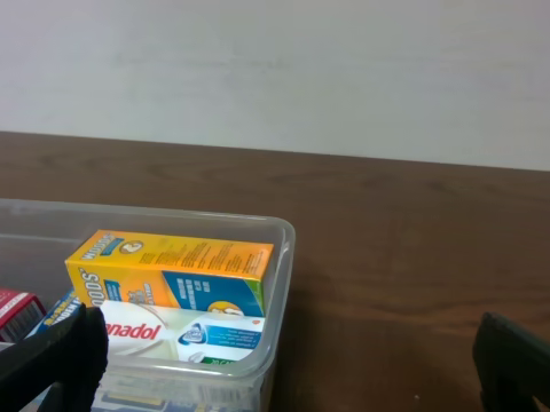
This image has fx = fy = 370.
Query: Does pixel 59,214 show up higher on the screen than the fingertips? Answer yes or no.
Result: yes
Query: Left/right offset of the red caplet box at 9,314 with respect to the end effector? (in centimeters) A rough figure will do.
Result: left by 19 cm
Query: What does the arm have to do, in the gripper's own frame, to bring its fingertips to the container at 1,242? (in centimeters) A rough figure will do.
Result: left by 24 cm; down by 9 cm; forward by 20 cm
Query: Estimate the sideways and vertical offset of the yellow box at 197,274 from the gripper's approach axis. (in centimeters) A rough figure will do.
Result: left by 6 cm; down by 7 cm
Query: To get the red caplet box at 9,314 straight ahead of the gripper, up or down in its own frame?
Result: down
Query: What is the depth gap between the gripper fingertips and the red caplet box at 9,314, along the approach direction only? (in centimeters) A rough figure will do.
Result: roughly 13 cm
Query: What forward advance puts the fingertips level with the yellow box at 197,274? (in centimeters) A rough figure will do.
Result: roughly 13 cm
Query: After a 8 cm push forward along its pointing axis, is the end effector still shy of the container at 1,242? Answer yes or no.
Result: yes
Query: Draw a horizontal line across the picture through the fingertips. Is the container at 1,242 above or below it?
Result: above
